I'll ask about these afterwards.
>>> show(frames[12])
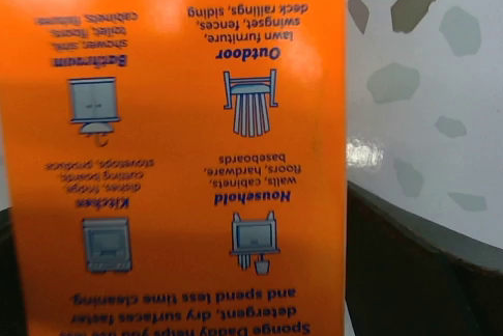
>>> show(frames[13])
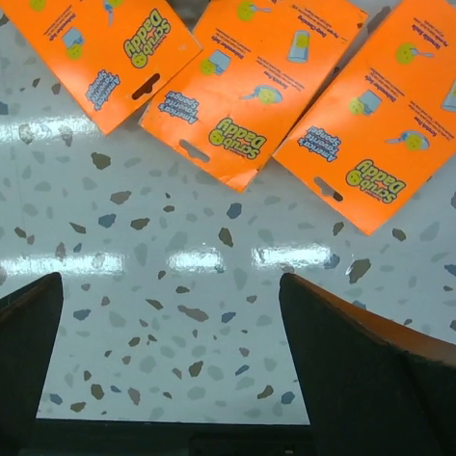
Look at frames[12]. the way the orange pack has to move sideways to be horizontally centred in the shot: right.
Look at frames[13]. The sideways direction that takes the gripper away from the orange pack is right.
